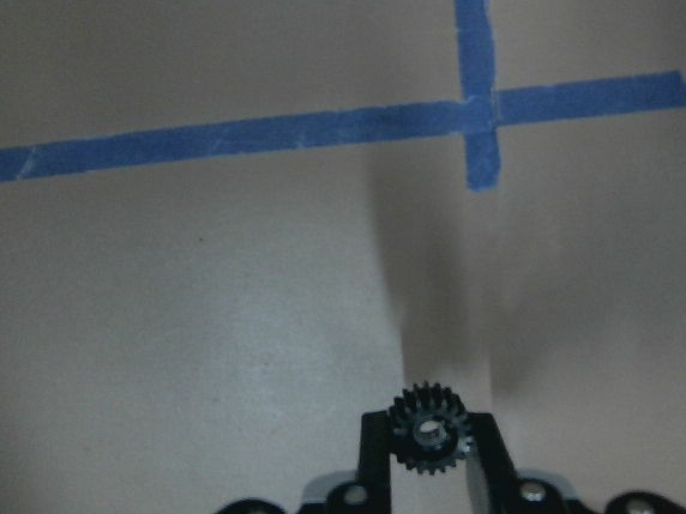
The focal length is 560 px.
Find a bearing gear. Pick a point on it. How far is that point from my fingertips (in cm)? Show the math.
Where the fingertips would meet: pixel (427, 448), depth: about 16.0 cm
Bearing gear: pixel (427, 418), depth: about 14.8 cm
Ahead = object depth - fingertip depth = 14.8 - 16.0 = -1.2 cm
Right of the fingertips: about -0.1 cm
Down from the fingertips: about -1.2 cm
Total distance = sqrt(ahead^2 + right^2 + down^2) = sqrt((-1.2)^2 + (-0.1)^2 + (-1.2)^2) = 1.7 cm
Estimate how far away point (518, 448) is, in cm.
18.1
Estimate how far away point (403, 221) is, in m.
0.168
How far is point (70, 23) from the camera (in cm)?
16.4
